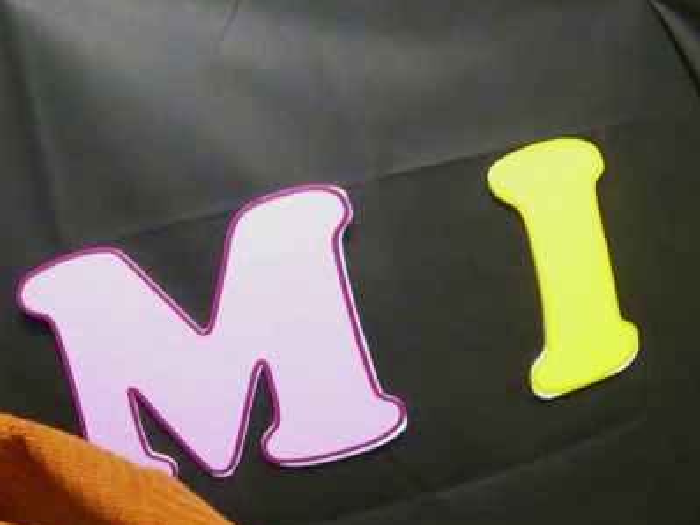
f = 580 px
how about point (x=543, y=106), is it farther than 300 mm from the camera Yes.
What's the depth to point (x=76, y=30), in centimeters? 53.5 cm.
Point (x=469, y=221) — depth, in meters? 0.565 m.
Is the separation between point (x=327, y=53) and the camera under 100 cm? Yes.
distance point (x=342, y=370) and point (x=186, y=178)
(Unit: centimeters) 25.7 cm.
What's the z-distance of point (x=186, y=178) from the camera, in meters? 0.527 m.
